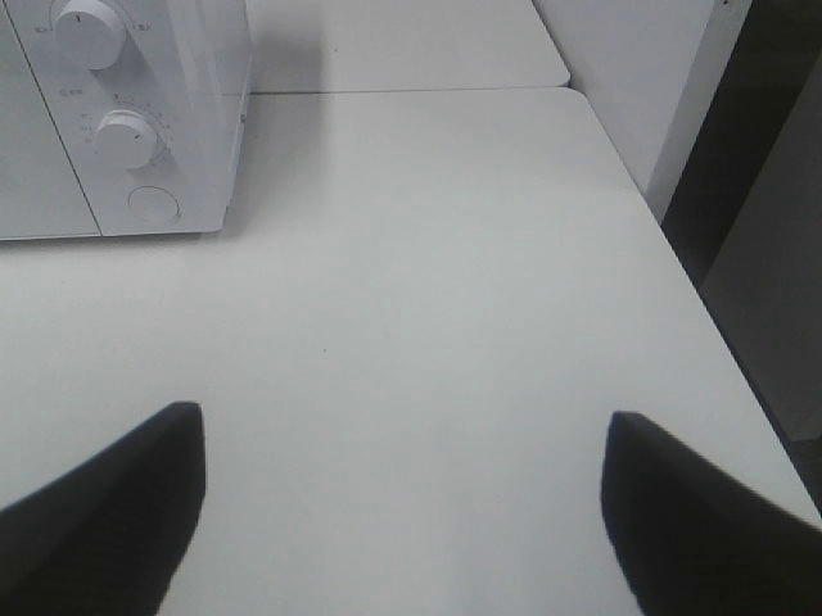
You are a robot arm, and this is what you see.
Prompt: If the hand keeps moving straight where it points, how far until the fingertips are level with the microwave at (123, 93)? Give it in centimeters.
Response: 34 cm.

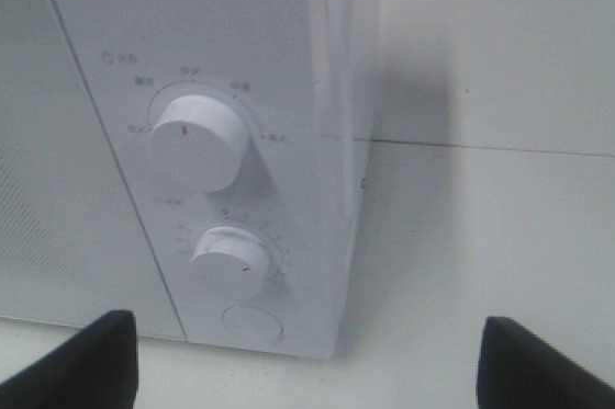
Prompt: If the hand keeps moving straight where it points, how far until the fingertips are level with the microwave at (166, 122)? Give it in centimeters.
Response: 10 cm.

